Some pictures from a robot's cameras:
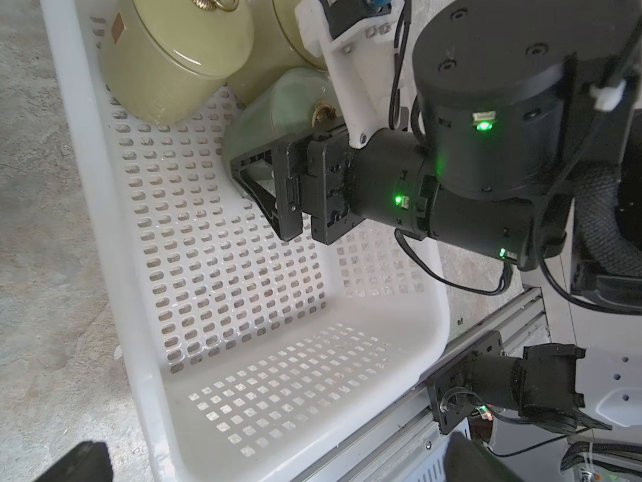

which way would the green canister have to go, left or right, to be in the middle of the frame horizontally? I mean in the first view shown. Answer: Right.
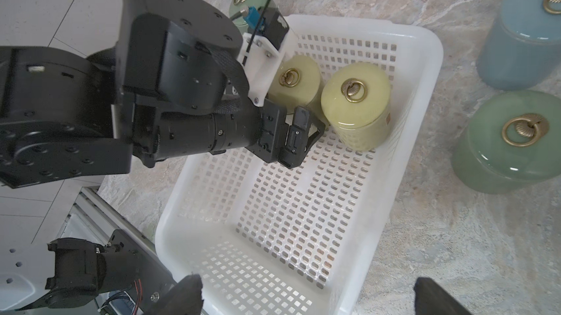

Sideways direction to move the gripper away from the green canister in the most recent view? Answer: Left.
